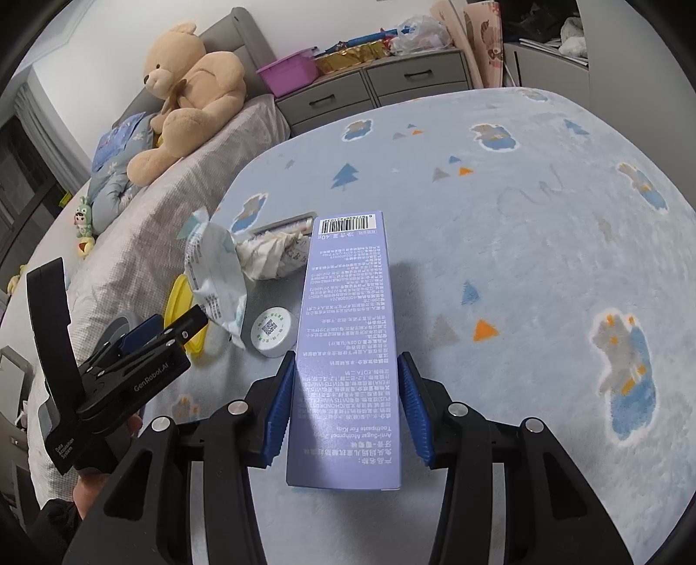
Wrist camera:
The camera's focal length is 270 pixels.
(1) Range to the point at 424,85? I need it in inches.
Solution: 36.2 inches.
(2) Estimate the distance from the camera to the point at 430,280. I need it in inches.
Solution: 7.1 inches.
(3) Would you say the point at 457,136 or the point at 217,372 is farther from the camera?
Solution: The point at 457,136.
(4) is the point at 489,235 closer than 14 inches to the camera
Yes or no?
Solution: Yes.
